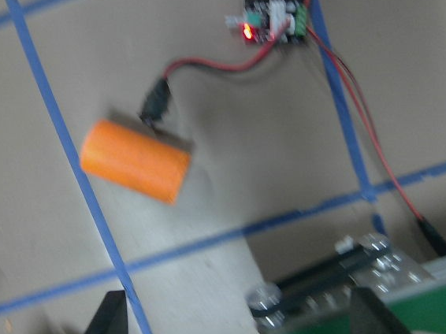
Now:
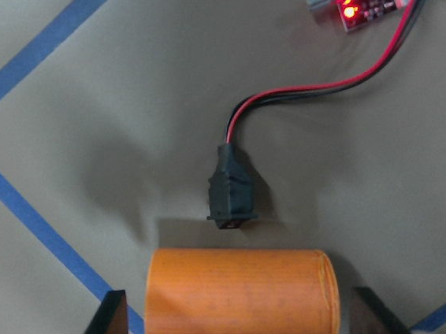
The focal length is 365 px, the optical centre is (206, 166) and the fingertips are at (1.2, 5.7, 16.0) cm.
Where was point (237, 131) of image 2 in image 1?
[170, 74]
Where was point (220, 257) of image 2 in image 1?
[135, 135]
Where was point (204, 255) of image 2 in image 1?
[127, 131]
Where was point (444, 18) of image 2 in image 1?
[296, 57]
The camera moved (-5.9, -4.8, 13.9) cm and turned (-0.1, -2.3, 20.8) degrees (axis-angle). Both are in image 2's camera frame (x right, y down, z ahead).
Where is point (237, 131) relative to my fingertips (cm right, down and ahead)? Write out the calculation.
In image 1: (170, 74)
Lens distortion: small
Without the rotation = (170, 74) rotated by (0.1, 2.3, -20.8) degrees = (154, 90)
Disparity in x = 154 - 237 = -83 px
Pixels from centre = 154 - 206 = -52 px
Depth = (focal length × move right - pixels from centre × move ahead) / disparity = (365 × (-5.9) - (-52) × 13.9) / (-83) = (-2153.5 - (-722.8)) / (-83) = -1430.7 / (-83) = 17.2 cm
Right of the camera = (x - centre x) × depth / focal length = (237 - 206) × 17.2 / 365 = 1.5 cm
Down from the camera = (y - centre y) × depth / focal length = (131 - 166) × 17.2 / 365 = -1.6 cm
Offset = (right, down, depth) - fingertips = (1.5, -1.6, 17.2) - (1.2, 5.7, 16.0) = (0.3, -7.3, 1.2) cm
Is that point where the fingertips would close? no
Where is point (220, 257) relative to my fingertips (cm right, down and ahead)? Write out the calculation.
In image 1: (135, 135)
Lens distortion: small
Without the rotation = (135, 135) rotated by (0.1, 2.3, -20.8) degrees = (143, 159)
Disparity in y = 159 - 257 = -98 px
Pixels from centre = 159 - 166 = -7 px
Depth = (focal length × move down - pixels from centre × move ahead) / disparity = (365 × (-4.8) - (-7) × 13.9) / (-98) = (-1752 - (-97.3)) / (-98) = -1654.7 / (-98) = 16.9 cm
Right of the camera = (x - centre x) × depth / focal length = (220 - 206) × 16.9 / 365 = 0.6 cm
Down from the camera = (y - centre y) × depth / focal length = (257 - 166) × 16.9 / 365 = 4.2 cm
Offset = (right, down, depth) - fingertips = (0.6, 4.2, 16.9) - (1.2, 5.7, 16.0) = (-0.6, -1.5, 0.9) cm
Is that point where the fingertips would close? maybe
